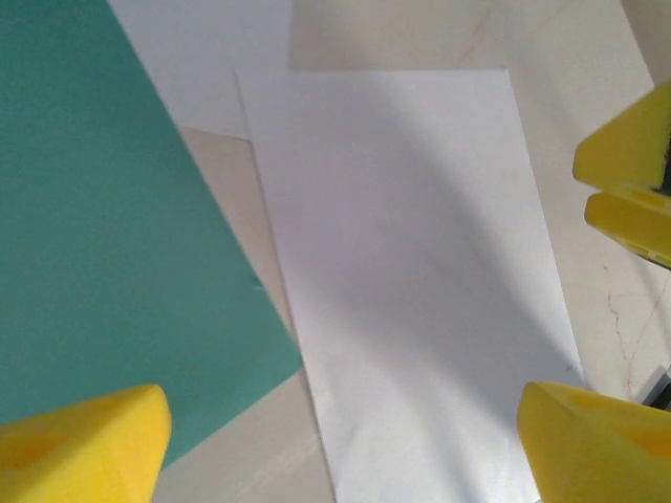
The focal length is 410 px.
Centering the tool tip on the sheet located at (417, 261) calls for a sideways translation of 4.7 cm right.
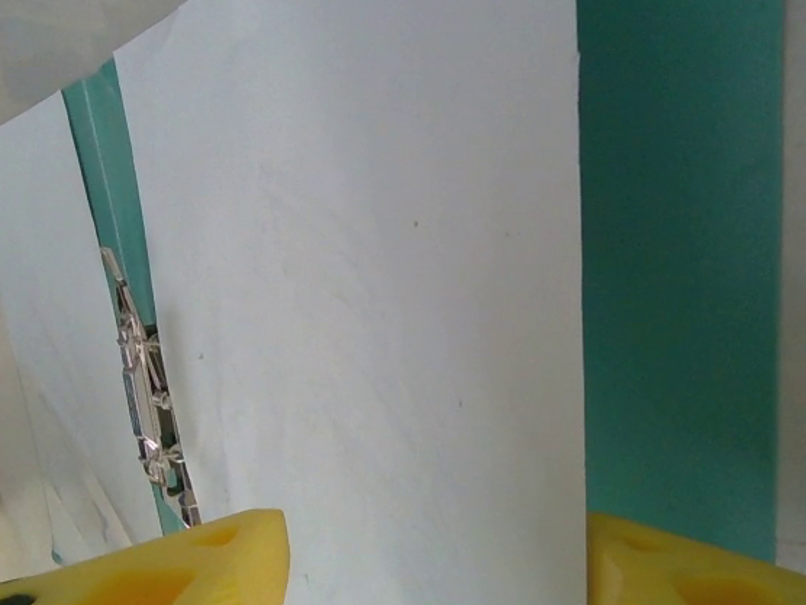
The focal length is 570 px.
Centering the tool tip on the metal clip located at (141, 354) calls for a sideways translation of 11.4 cm left.
